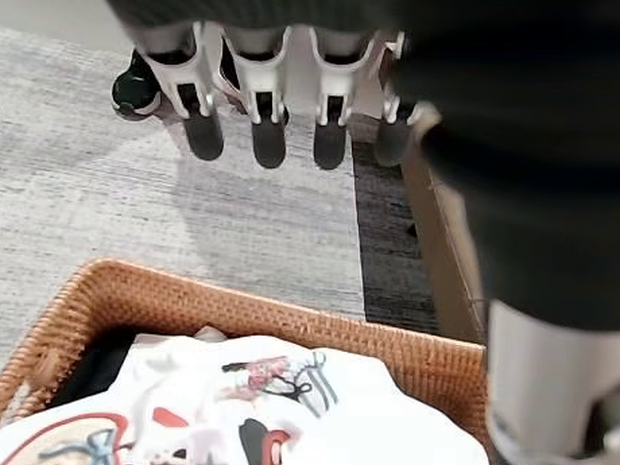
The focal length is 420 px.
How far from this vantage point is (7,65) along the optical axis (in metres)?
0.988

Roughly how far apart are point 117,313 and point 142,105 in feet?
2.261

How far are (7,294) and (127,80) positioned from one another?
20.15 inches

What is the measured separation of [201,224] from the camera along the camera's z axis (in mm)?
802

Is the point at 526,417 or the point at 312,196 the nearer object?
the point at 526,417

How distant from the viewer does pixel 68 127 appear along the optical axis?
901 millimetres

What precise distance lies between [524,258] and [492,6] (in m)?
0.034

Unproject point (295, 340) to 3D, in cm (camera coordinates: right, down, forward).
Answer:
(-1.3, 9.3, 35.2)

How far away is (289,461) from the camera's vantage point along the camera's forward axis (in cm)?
22.1

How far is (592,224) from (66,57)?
1.254m

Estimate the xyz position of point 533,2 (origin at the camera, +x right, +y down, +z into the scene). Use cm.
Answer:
(2.4, -2.5, 5.0)

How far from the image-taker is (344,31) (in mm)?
73

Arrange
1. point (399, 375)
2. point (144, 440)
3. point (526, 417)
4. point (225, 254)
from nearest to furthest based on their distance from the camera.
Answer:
point (526, 417), point (144, 440), point (399, 375), point (225, 254)

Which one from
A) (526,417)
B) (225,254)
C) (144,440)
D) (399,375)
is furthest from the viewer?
(225,254)

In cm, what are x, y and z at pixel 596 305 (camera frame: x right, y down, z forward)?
(4.2, 1.1, 6.0)

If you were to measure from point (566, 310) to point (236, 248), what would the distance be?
2.415 ft

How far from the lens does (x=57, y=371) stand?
309 millimetres

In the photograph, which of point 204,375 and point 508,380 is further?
point 204,375

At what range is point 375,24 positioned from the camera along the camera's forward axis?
65 mm

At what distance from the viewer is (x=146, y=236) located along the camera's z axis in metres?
0.745

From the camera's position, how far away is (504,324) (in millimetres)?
74

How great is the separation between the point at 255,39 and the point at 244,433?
204 mm

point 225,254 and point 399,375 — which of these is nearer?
point 399,375
